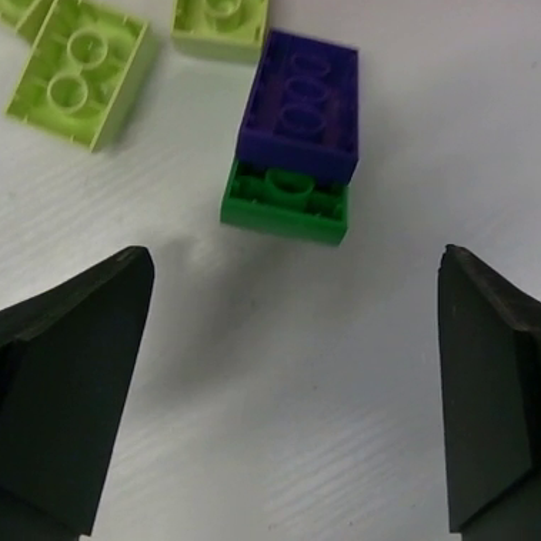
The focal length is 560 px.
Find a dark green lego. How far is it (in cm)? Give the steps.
Location: (274, 201)
Edge pixels: (225, 191), (347, 217)
Size in pixels = √((347 - 225)² + (217 - 191)²) = 125 px
Real size ≈ 3.1 cm
Distance = focal length · real size / size in pixels = 560 · 3.1 / 125 = 13.9 cm
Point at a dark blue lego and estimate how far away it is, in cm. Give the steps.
Location: (300, 126)
Edge pixels: (252, 94), (357, 120)
Size in pixels = √((357 - 252)² + (120 - 94)²) = 108 px
Real size ≈ 3.1 cm
Distance = focal length · real size / size in pixels = 560 · 3.1 / 108 = 16.1 cm
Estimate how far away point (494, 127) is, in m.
0.218
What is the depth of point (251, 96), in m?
0.156
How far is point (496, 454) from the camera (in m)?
0.085
